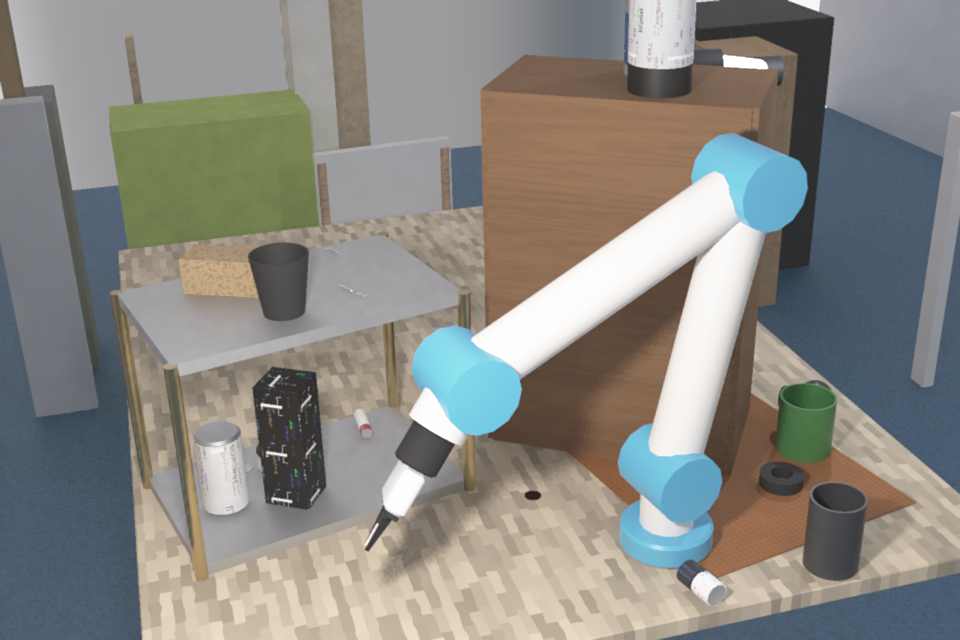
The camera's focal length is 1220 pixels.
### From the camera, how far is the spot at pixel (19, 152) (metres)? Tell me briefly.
About 3.55 m from the camera.

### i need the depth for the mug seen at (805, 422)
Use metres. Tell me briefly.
1.82 m from the camera.

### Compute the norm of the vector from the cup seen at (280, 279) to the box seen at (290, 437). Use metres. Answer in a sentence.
I get 0.25 m.

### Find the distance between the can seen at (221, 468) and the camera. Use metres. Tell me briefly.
Around 1.69 m.

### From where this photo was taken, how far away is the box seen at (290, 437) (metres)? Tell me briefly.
1.69 m from the camera.

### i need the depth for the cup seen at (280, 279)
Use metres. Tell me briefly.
Somewhere near 1.57 m.

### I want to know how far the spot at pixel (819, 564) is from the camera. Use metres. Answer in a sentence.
I'd say 1.60 m.

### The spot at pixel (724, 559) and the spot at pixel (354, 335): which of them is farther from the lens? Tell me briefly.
The spot at pixel (354, 335), by depth.

